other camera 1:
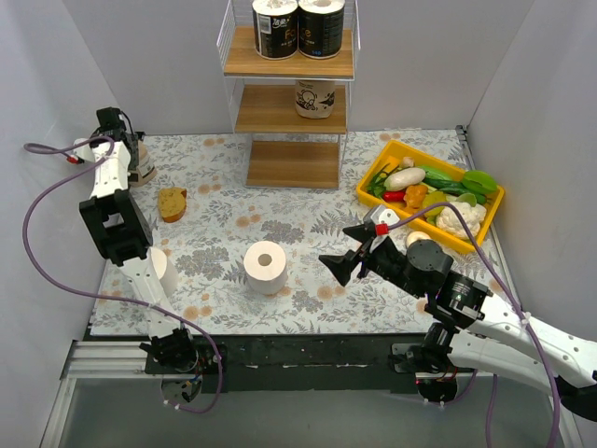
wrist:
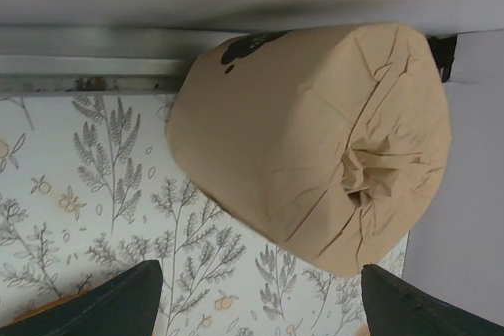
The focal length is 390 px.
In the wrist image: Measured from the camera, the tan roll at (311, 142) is 15 centimeters away.
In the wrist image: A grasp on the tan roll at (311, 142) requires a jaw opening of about 10 centimeters.
